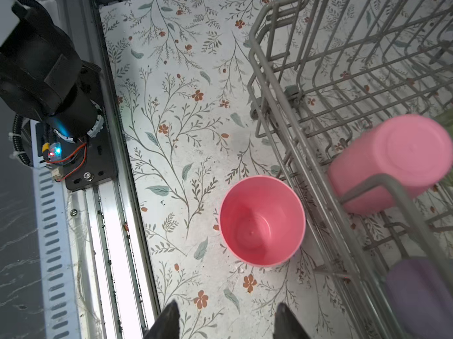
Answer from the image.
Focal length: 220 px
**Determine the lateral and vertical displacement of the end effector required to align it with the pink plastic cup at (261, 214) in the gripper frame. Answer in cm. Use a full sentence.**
Aligning the claw with the pink plastic cup at (261, 214) in the gripper frame takes 5.0 cm to the right and 7.7 cm down.

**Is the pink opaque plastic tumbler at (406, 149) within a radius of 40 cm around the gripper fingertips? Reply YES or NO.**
YES

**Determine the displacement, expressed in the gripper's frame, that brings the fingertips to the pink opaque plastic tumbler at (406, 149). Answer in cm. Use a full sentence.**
In gripper coordinates, the offset from the fingertips to the pink opaque plastic tumbler at (406, 149) is 14.7 cm to the right, 3.4 cm up and 10.9 cm forward.

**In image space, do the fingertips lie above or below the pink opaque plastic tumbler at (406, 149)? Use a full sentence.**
In the frame, the fingertips are below the pink opaque plastic tumbler at (406, 149).

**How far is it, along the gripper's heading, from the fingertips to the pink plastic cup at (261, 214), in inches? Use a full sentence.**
In the gripper's forward direction, the gap from the tips to the pink plastic cup at (261, 214) measures 7.5 in.

